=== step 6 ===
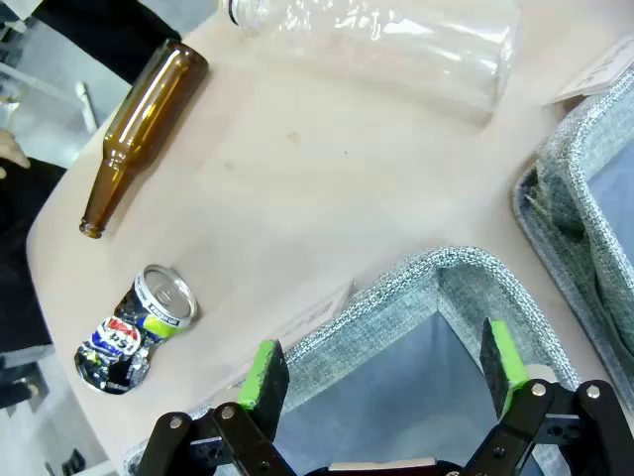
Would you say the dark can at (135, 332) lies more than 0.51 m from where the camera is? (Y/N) N
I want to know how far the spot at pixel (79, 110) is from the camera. Roughly 1.782 m from the viewpoint.
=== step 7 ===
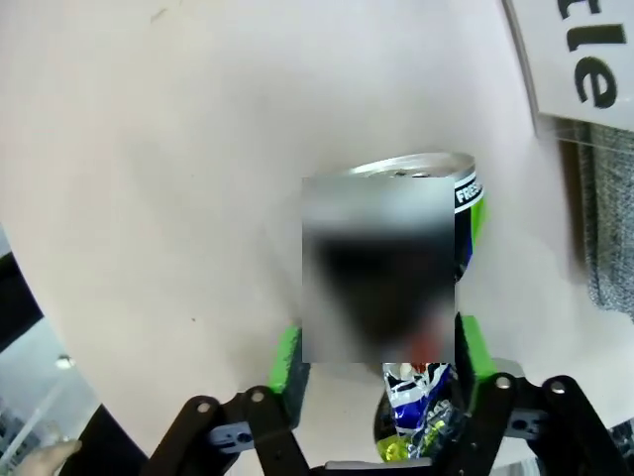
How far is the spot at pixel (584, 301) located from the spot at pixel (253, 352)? About 0.174 m apart.
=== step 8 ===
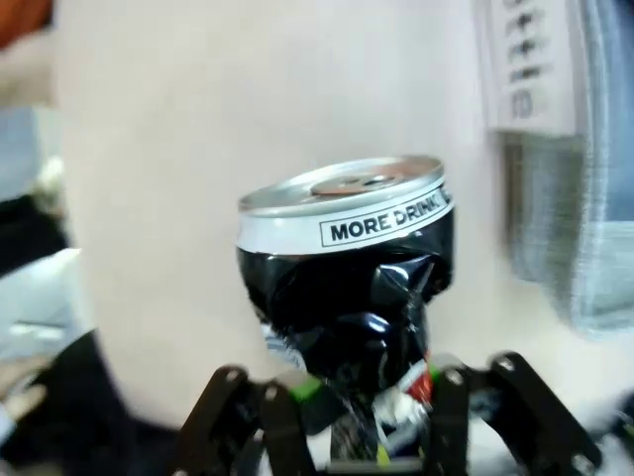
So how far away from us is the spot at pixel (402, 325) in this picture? Roughly 0.095 m.
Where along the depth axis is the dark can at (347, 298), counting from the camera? Looks like 0.093 m.
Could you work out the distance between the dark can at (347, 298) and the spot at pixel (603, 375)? Somewhere around 0.309 m.
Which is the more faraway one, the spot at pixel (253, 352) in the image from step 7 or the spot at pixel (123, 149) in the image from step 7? That's the spot at pixel (253, 352) in the image from step 7.
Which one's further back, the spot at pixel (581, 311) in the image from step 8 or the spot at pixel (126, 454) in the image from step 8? The spot at pixel (126, 454) in the image from step 8, I'd say.
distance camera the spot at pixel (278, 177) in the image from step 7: Roughly 0.139 m.
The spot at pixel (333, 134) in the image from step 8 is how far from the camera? About 0.201 m from the camera.
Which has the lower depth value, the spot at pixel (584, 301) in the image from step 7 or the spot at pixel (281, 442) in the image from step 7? The spot at pixel (281, 442) in the image from step 7 is in front.
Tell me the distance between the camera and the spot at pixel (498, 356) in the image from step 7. The depth is 0.164 m.
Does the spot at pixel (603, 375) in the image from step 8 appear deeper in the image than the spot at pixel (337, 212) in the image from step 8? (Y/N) Y
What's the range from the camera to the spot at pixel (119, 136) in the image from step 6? It's roughly 0.263 m from the lens.
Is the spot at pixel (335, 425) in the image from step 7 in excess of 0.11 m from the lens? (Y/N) Y
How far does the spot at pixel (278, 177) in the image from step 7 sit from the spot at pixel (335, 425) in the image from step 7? Roughly 0.150 m in a straight line.
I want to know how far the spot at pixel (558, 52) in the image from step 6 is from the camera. It's 0.214 m away.
